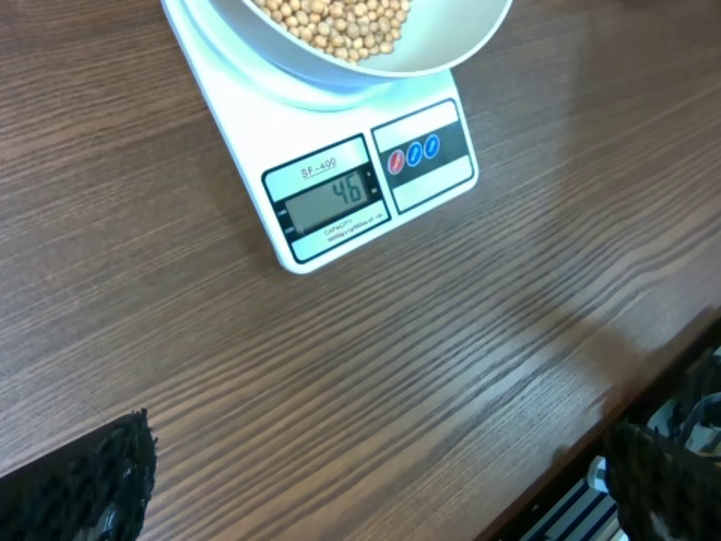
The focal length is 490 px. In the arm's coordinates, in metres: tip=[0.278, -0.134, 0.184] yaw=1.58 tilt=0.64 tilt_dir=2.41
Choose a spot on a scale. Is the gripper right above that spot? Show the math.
Scale: at (355, 157)
Spot straight below the gripper: (230, 331)
Offset right in the image ≈ 0.066 m
Offset up in the image ≈ 0.100 m
Image right, in the arm's axes = (cos(yaw), sin(yaw)) = (cos(1.58), sin(1.58)) = (-0.009, 1.000)
Image up, in the arm's axes = (-sin(yaw), cos(yaw)) = (-1.000, -0.009)
Move = offset right × image right + offset up × image up = 0.066 × (-0.009, 1.000) + 0.100 × (-1.000, -0.009) = (-0.101, 0.065) m
Goal = tip + move = (0.278, -0.134) + (-0.101, 0.065) = (0.177, -0.069) m
Length of the move = √((-0.101)² + 0.065²) = 0.120 m
Lined up (within 0.02 m)? 0.120 ≥ 0.02, so no
